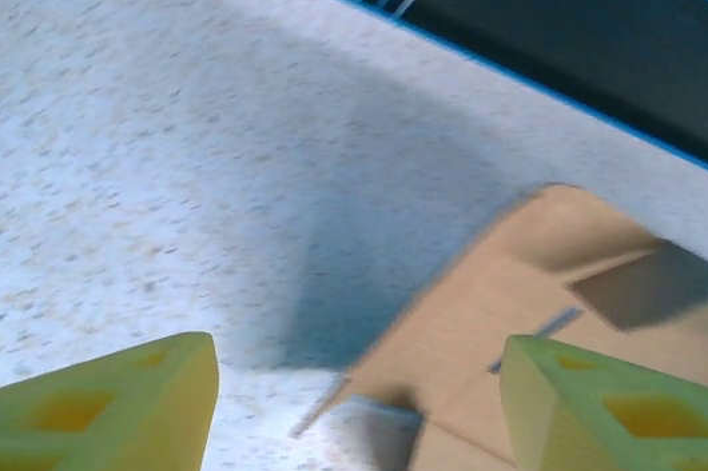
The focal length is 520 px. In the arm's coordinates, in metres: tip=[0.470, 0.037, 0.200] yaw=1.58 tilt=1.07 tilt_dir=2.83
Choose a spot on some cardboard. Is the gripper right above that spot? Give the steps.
Cardboard: at (563, 268)
Spot straight below the gripper: (152, 415)
Error right in the picture: about 0.143 m
Error up in the picture: about 0.060 m
Picture right, in the arm's axes = (cos(yaw), sin(yaw)) = (cos(1.58), sin(1.58)) = (-0.009, 1.000)
Picture up, in the arm's axes = (-sin(yaw), cos(yaw)) = (-1.000, -0.009)
Move = error right * picture right + error up * picture up = 0.143 * (-0.009, 1.000) + 0.060 * (-1.000, -0.009) = (-0.061, 0.142) m
Target = tip + move = (0.470, 0.037) + (-0.061, 0.142) = (0.409, 0.179) m
Distance to move = sqrt((-0.061)^2 + 0.142^2) = 0.155 m
Lined up (within 0.02 m)? 0.155 >= 0.02, so no
